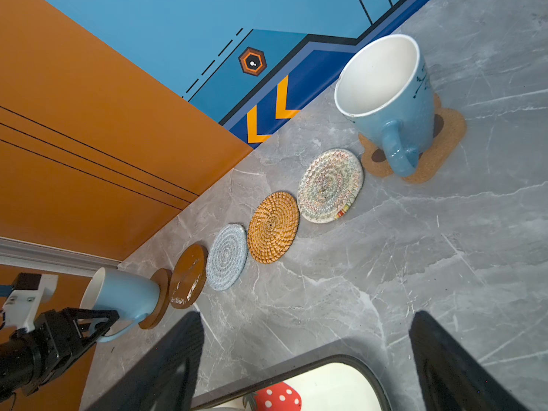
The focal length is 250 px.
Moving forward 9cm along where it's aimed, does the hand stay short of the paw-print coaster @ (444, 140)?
Yes
